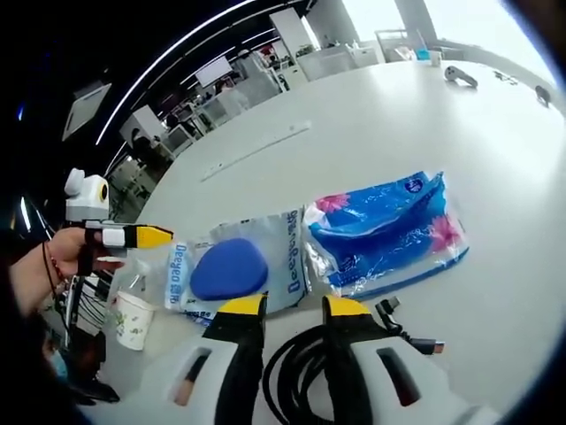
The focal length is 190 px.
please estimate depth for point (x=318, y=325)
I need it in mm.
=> Estimated at 133 mm.
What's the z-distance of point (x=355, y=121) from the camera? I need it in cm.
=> 31.3 cm.
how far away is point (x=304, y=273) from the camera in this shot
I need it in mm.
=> It's roughly 144 mm from the lens.
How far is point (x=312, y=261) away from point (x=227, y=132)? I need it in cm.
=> The distance is about 69.8 cm.
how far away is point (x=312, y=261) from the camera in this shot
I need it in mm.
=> It's roughly 143 mm from the lens.
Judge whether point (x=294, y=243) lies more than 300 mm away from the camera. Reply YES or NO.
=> NO
